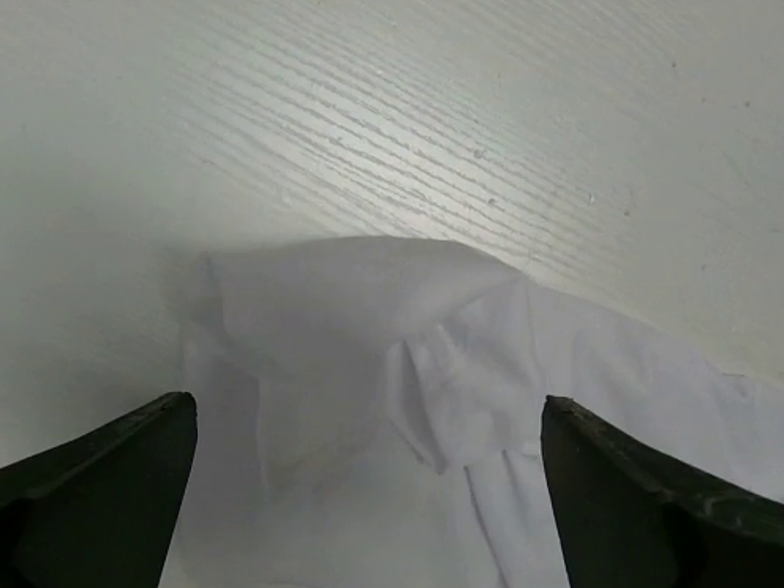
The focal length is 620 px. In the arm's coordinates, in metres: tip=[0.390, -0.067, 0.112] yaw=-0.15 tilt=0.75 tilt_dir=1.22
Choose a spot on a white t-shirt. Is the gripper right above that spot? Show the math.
White t-shirt: at (370, 376)
Where the gripper would land: (328, 343)
Offset right in the image ~ 0.016 m
Offset up in the image ~ -0.014 m
Image right, in the arm's axes = (cos(yaw), sin(yaw)) = (cos(-0.15), sin(-0.15)) = (0.989, -0.149)
Image up, in the arm's axes = (-sin(yaw), cos(yaw)) = (0.149, 0.989)
Move = offset right * image right + offset up * image up = 0.016 * (0.989, -0.149) + (-0.014) * (0.149, 0.989) = (0.014, -0.016) m
Goal = tip + move = (0.390, -0.067) + (0.014, -0.016) = (0.404, -0.083) m
Length of the move = sqrt(0.014**2 + (-0.016)**2) = 0.021 m
Lined up (within 0.02 m)? 0.021 >= 0.02, so no
